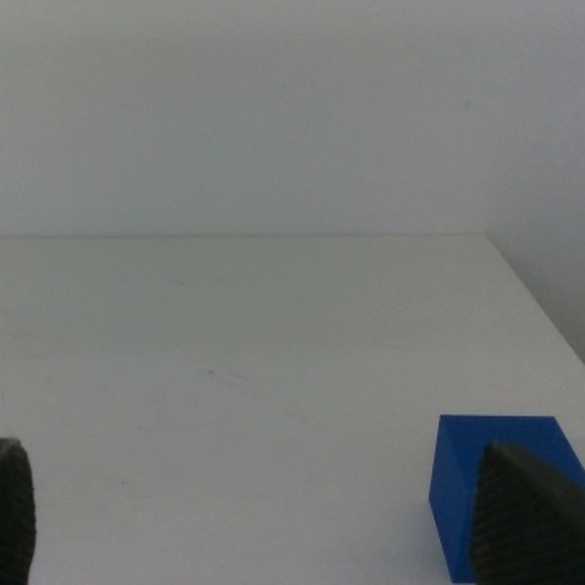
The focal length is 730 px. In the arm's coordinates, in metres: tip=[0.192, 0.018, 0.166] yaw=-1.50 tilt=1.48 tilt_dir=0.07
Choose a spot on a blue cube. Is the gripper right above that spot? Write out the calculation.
Blue cube: pixel (468, 433)
Spot straight below the gripper: below the picture
Error right in the picture ≈ 0.101 m
Error up in the picture ≈ 0.165 m
Picture right, in the arm's axes = (cos(yaw), sin(yaw)) = (cos(-1.50), sin(-1.50)) = (0.071, -0.997)
Picture up, in the arm's axes = (-sin(yaw), cos(yaw)) = (0.997, 0.071)
Move = error right · picture right + error up · picture up = 0.101 · (0.071, -0.997) + 0.165 · (0.997, 0.071) = (0.172, -0.089) m
Goal = tip + move = (0.192, 0.018) + (0.172, -0.089) = (0.364, -0.071) m
Length of the move = √(0.172² + (-0.089)²) = 0.194 m
Lined up (within 0.02 m)? 0.194 ≥ 0.02, so no
